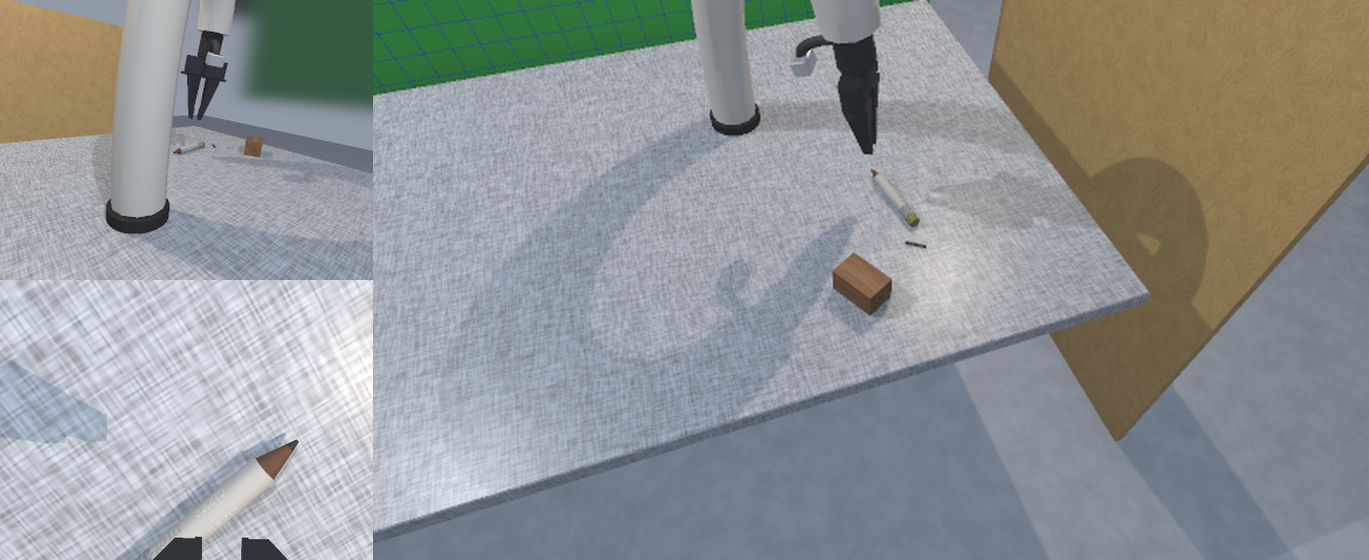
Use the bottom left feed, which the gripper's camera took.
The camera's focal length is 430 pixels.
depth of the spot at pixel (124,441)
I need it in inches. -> 9.6in.
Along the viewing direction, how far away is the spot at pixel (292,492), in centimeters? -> 25.4cm.
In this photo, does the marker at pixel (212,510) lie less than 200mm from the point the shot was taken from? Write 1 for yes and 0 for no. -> 0
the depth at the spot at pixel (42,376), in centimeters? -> 23.2cm.
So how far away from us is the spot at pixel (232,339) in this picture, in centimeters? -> 22.8cm.
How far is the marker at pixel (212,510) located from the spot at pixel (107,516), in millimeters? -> 63mm.
